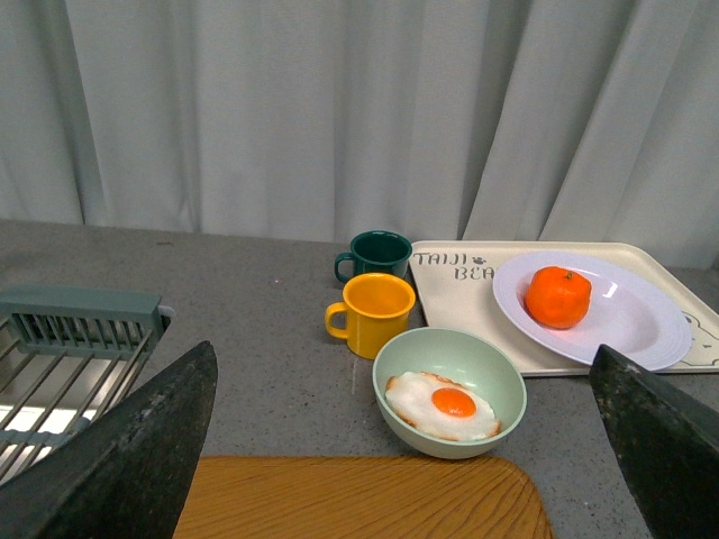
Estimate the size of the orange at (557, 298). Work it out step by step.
Physical span ≈ 7.2 cm
Endpoints: (548, 326), (567, 270)
Span in pixels = √((567 − 548)² + (326 − 270)²) = 59 px
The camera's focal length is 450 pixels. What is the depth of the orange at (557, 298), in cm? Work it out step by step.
Distance = focal length × physical span ÷ span in pixels = 450 × 7.2 ÷ 59 = 54.9 cm
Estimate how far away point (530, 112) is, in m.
0.571
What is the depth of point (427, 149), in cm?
60.7
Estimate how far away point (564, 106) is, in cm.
58.1
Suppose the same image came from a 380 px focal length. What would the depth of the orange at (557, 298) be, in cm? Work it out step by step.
Distance = focal length × physical span ÷ span in pixels = 380 × 7.2 ÷ 59 = 46.4 cm
